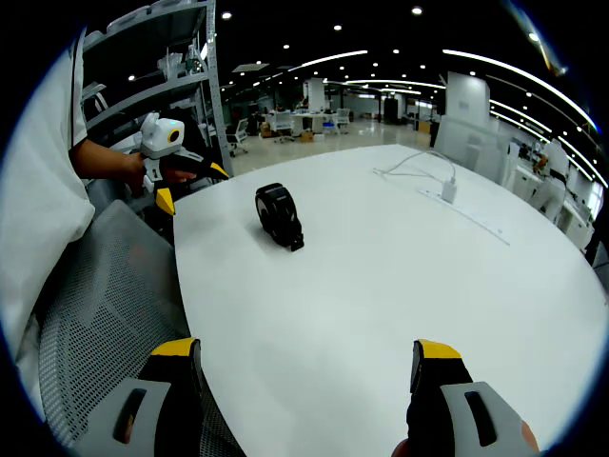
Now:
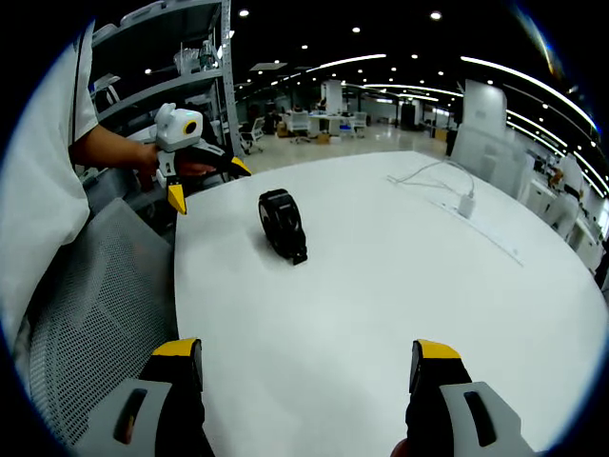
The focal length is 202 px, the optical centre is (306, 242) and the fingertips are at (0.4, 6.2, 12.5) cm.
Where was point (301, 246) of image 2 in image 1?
[298, 234]
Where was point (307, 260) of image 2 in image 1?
[304, 247]
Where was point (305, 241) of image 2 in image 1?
[301, 229]
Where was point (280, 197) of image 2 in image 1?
[276, 190]
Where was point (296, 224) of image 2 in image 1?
[292, 214]
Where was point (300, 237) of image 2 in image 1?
[296, 226]
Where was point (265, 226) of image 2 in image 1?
[263, 218]
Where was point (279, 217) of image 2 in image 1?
[276, 208]
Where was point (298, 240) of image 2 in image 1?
[294, 229]
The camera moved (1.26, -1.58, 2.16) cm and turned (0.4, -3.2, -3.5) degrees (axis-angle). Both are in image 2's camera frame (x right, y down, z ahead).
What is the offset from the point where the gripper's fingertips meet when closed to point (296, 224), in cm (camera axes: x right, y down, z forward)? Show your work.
In image 1: (292, 214)
Lens distortion: small
Without the rotation = (292, 214) rotated by (-0.4, 3.2, 3.5) degrees = (305, 215)
Parallax in x = 305 - 296 = 9 px, too small to triangulate
Depth by eye ≈ 28.3 cm
Right of the camera = (x - centre x) * depth / focal length = (296 - 306) * 28.3 / 202 = -1.4 cm
Down from the camera = (y - centre y) * depth / focal length = (224 - 242) * 28.3 / 202 = -2.5 cm
Offset = (right, down, depth) - fingertips = (-1.4, -2.5, 28.3) - (0.4, 6.2, 12.5) = (-1.8, -8.7, 15.8) cm
Would the fingertips close on that exact spot? no
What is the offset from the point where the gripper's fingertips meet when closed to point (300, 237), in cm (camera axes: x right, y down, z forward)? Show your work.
In image 1: (296, 226)
Lens distortion: small
Without the rotation = (296, 226) rotated by (-0.4, 3.2, 3.5) degrees = (308, 227)
Parallax in y = 227 - 237 = -10 px
Pixels from centre = 227 - 242 = -15 px
Depth = (focal length * move down - pixels from centre * move ahead) / parallax = (202 * (-1.58) - (-15) * 2.16) / (-10) = (-319.16 - (-32.4)) / (-10) = -286.76 / (-10) = 28.7 cm
Right of the camera = (x - centre x) * depth / focal length = (300 - 306) * 28.7 / 202 = -0.9 cm
Down from the camera = (y - centre y) * depth / focal length = (237 - 242) * 28.7 / 202 = -0.7 cm
Offset = (right, down, depth) - fingertips = (-0.9, -0.7, 28.7) - (0.4, 6.2, 12.5) = (-1.3, -6.9, 16.2) cm
Would the fingertips close on that exact spot? no
